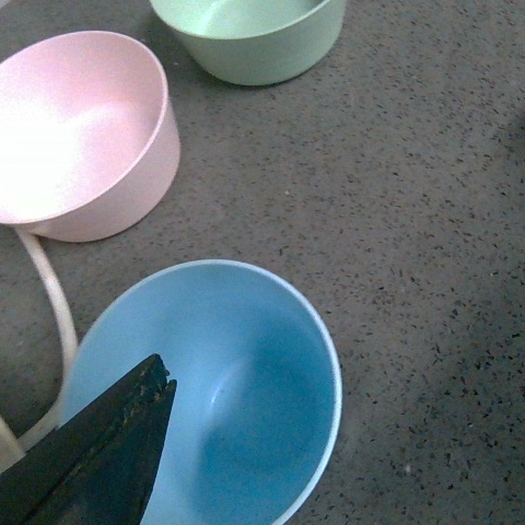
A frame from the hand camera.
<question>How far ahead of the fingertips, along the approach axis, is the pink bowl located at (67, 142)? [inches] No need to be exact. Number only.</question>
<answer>8</answer>
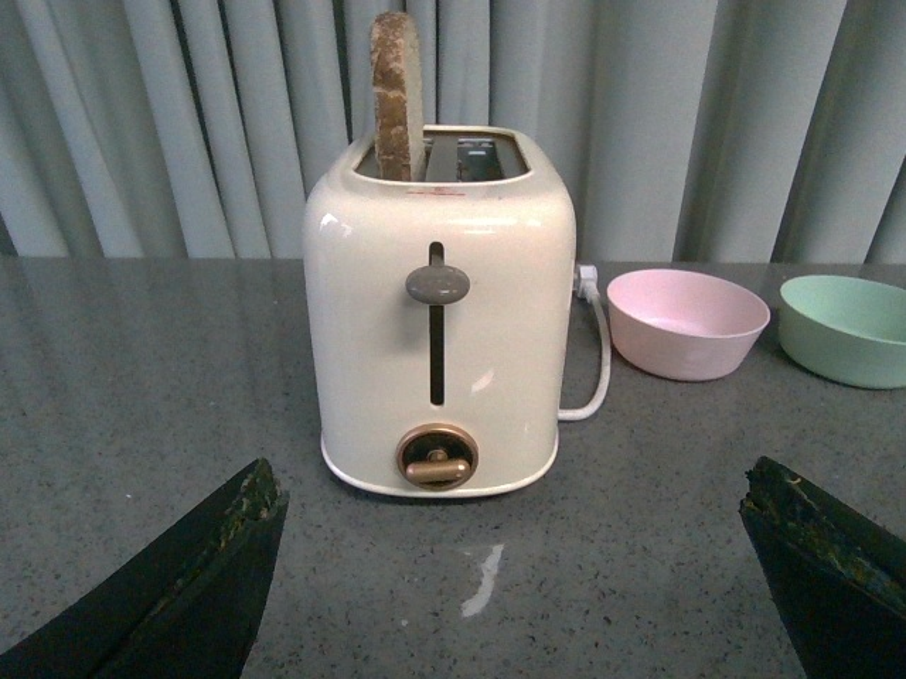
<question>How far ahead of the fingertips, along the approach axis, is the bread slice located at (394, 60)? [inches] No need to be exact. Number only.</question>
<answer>9</answer>
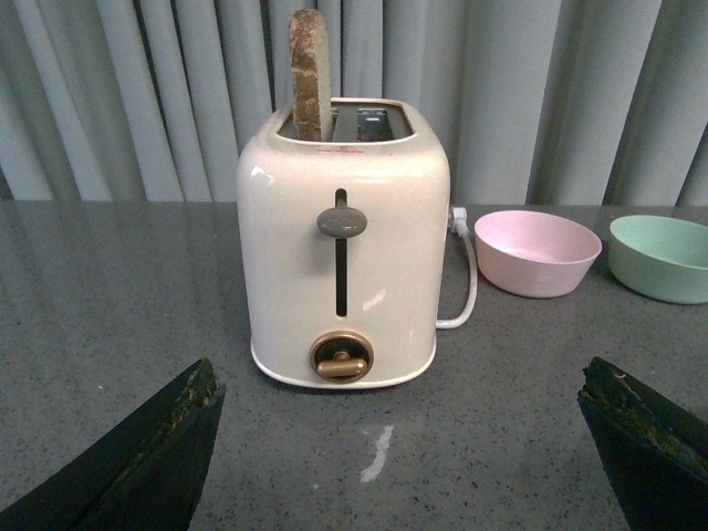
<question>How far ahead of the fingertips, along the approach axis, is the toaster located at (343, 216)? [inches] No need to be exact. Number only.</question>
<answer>5</answer>
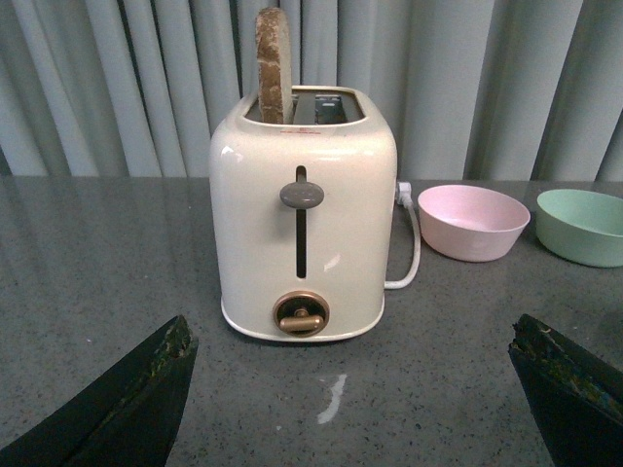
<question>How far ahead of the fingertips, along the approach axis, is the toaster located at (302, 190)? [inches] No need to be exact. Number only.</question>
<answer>5</answer>
